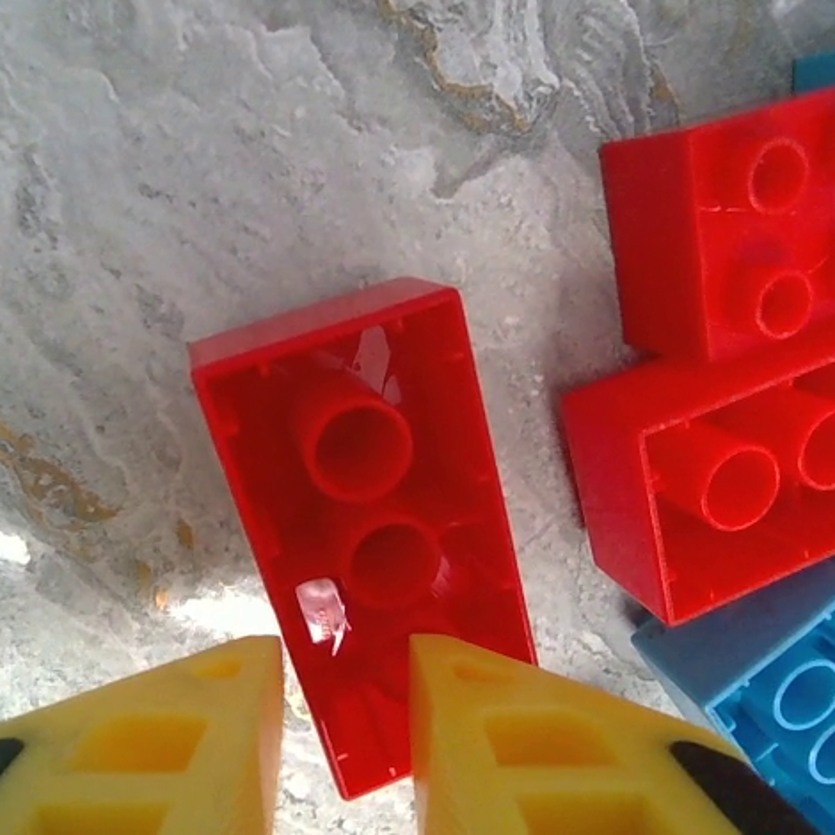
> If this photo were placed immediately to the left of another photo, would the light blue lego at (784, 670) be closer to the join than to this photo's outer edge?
yes
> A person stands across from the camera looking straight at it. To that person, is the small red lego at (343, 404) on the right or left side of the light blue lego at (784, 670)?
right
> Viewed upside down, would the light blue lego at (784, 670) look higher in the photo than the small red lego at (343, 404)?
yes
